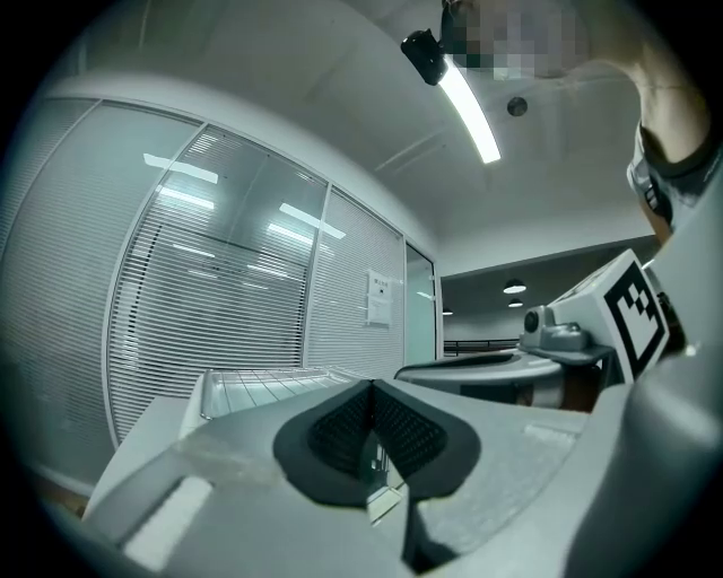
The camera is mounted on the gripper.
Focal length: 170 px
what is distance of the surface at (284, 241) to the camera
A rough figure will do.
1.0 m.
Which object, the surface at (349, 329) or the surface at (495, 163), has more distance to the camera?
The surface at (495, 163).
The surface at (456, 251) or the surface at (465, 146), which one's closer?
The surface at (465, 146).
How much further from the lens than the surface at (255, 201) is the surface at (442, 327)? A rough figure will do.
1.5 m.
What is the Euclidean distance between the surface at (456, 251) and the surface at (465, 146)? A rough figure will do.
1.5 m.
